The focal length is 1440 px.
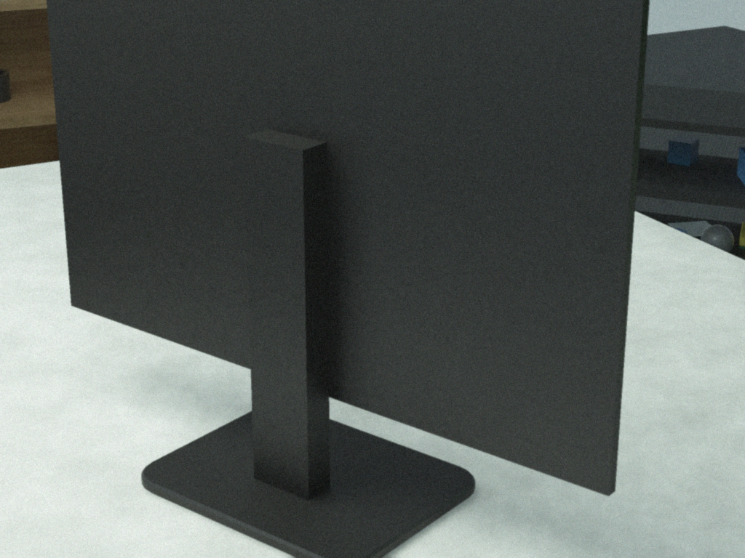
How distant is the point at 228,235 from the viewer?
1081 millimetres

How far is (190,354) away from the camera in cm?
134.0

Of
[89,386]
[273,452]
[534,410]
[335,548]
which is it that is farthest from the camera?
[89,386]

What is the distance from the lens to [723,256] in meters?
1.59

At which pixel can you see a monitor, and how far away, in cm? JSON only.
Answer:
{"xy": [361, 237], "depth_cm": 99.8}

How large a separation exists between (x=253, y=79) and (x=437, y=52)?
0.17m

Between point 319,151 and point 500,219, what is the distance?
145mm

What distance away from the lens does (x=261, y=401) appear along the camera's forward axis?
107.1 centimetres

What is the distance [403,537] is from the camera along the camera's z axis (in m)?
1.03

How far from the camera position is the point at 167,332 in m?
1.16

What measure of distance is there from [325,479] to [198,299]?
0.566ft

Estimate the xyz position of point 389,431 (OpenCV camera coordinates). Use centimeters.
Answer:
(1.4, 12.6, 119.7)

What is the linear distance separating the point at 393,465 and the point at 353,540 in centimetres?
11.4

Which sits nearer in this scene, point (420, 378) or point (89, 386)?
point (420, 378)

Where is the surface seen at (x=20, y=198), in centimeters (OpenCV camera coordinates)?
(-43.5, -9.9, 177.9)

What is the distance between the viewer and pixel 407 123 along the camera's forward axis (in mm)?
943

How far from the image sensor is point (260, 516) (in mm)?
1048
